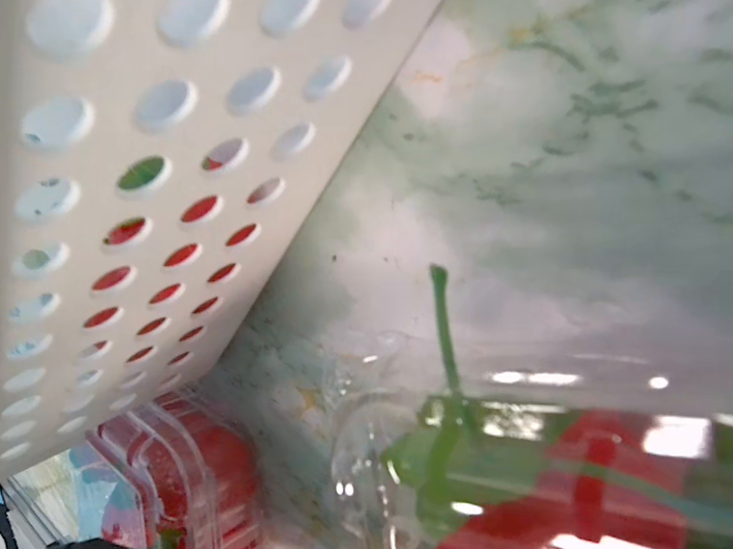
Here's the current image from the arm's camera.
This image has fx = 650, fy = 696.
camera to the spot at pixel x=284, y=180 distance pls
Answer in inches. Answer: 5.3 inches, roughly.
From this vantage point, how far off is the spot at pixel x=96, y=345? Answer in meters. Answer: Close to 0.144 meters.
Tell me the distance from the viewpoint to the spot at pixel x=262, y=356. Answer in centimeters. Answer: Somewhere near 18.1 centimeters.
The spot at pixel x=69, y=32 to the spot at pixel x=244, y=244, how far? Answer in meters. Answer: That's roughly 0.076 meters.
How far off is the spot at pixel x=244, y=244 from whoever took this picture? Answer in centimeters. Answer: Estimated at 14.7 centimeters.
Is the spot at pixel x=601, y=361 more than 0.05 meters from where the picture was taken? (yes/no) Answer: yes
